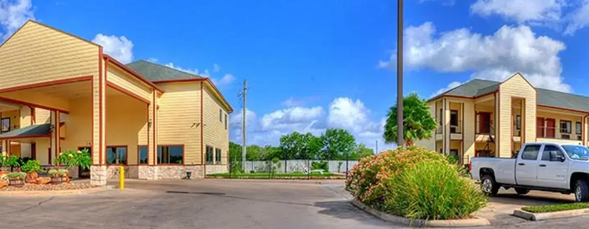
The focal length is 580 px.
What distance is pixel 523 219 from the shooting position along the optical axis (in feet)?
41.0

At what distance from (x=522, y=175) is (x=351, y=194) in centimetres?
534

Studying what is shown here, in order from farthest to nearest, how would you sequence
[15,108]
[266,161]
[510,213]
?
[266,161]
[15,108]
[510,213]

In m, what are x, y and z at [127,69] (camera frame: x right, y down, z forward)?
(-8.92, -2.35, 30.98)

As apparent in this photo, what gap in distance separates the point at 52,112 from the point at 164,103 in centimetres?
728

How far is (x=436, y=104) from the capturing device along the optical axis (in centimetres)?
4588

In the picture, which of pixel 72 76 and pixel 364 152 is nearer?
pixel 72 76

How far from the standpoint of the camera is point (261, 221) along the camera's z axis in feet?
41.2

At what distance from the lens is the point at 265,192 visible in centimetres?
2258

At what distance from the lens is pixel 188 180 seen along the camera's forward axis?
3436cm

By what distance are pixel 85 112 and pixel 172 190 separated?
52.9 feet

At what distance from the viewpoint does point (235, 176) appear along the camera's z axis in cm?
3995

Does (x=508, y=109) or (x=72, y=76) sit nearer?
(x=72, y=76)

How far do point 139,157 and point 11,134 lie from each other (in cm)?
857

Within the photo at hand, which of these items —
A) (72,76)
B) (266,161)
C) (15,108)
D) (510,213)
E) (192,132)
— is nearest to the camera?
(510,213)

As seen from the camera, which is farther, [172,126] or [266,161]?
[266,161]

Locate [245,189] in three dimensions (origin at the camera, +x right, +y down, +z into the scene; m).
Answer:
(-2.11, 3.24, 24.95)

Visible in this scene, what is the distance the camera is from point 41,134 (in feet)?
121

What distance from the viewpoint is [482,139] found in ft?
149

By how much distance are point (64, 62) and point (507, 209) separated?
75.2 feet

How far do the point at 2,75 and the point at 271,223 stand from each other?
25231mm

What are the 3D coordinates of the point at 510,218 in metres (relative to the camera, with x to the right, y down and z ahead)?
(4.76, 2.28, 12.73)

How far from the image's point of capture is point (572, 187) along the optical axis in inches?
642
